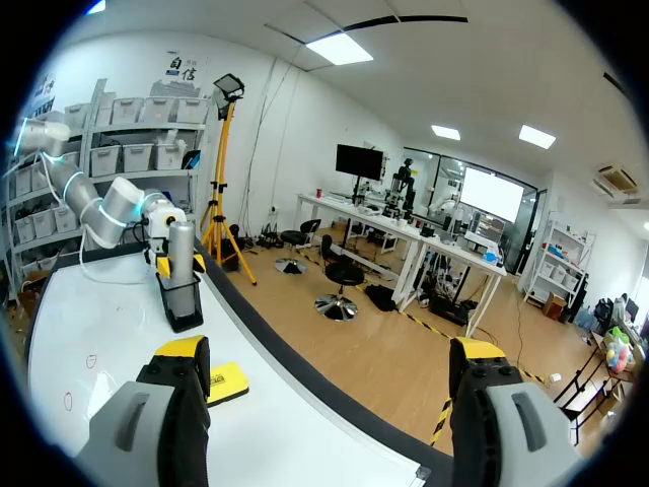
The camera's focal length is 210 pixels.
> Estimate depth: the spot at (270,370).
Approx. 0.30 metres.
> distance from camera to the spot at (233,131)?
Approx. 2.12 metres.
> Guess how far the spot at (322,86) is from the lens.
Approx. 2.77 metres.
> How much distance separates the camera from the spot at (280,369)?
Approx. 0.31 metres.
> Say the depth of the spot at (317,85).
Approx. 2.70 metres.
> What's the distance to the spot at (228,232) from the camera position?
Approx. 1.74 metres.
> Work out how far the spot at (321,112) is from the camera's viewpoint.
Approx. 2.98 metres.
> Please give distance of the spot at (270,370) from the spot at (228,232).
Approx. 1.68 metres.
